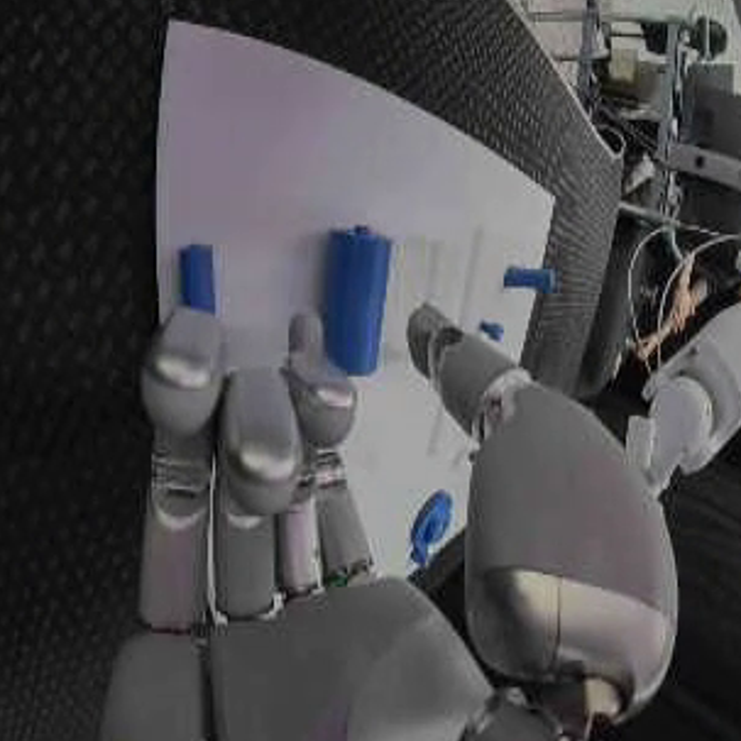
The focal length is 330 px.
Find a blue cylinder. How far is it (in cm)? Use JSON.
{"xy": [355, 258], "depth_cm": 15.7}
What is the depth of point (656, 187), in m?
0.85
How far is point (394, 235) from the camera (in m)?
0.20
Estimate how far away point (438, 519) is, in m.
0.36
